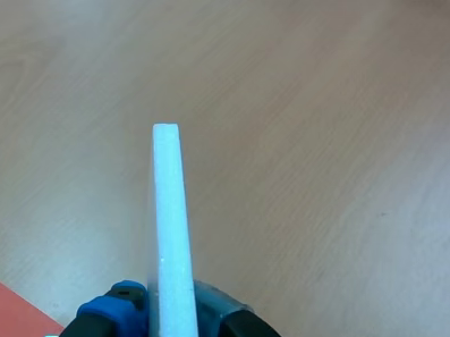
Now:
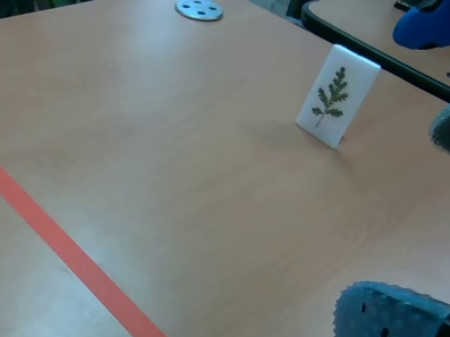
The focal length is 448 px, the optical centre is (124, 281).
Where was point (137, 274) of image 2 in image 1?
hidden
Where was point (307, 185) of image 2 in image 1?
[411, 57]
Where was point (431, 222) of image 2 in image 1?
out of view
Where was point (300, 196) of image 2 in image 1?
[409, 81]
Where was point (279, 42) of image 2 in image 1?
out of view
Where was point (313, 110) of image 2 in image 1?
out of view
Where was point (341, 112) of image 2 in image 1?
out of view
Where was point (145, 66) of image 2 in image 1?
out of view
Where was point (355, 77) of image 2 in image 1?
out of view
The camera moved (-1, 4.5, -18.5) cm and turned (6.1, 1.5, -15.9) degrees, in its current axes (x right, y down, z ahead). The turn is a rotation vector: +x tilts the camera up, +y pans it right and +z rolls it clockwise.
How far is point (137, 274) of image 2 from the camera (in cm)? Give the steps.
In image 1: hidden, so can't triangulate
Depth by eye ~ 34.1 cm
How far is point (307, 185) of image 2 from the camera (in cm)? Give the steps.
In image 1: (411, 57)
Lens distortion: too large to triangulate
Depth by eye ~ 42.7 cm
